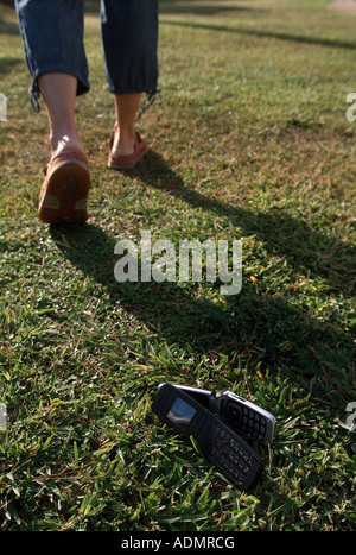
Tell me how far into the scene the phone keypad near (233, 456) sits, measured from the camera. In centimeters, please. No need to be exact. 70 cm
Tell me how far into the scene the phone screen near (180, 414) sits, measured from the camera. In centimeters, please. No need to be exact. 73 cm
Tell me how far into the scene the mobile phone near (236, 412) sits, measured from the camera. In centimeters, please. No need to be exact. 73 cm
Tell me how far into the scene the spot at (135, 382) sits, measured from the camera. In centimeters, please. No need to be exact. 79 cm
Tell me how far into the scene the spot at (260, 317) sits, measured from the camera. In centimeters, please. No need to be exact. 88 cm
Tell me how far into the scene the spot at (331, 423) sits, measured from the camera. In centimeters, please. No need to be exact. 76 cm
